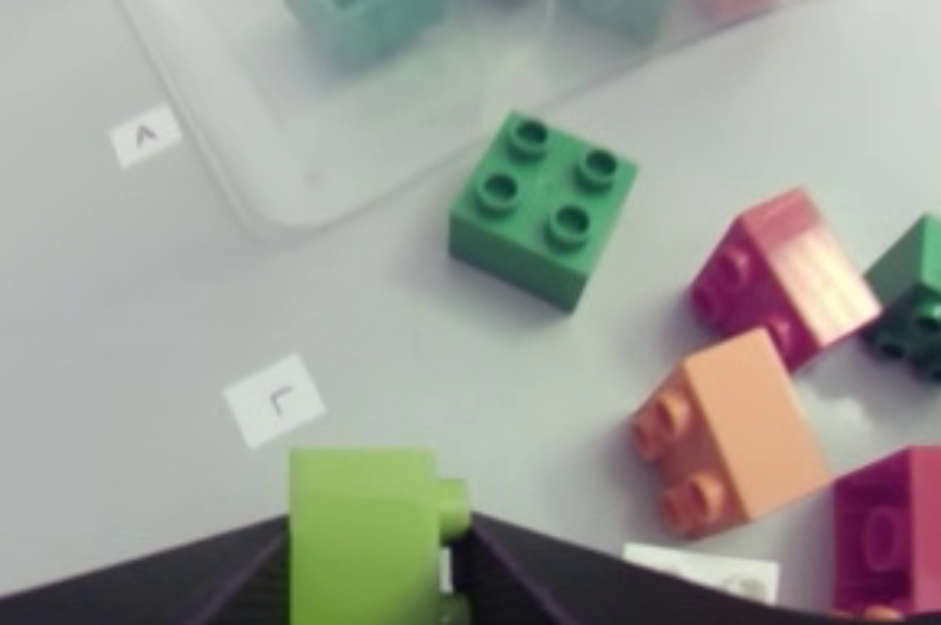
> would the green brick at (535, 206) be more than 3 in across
No
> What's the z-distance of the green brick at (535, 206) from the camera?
5.9 in
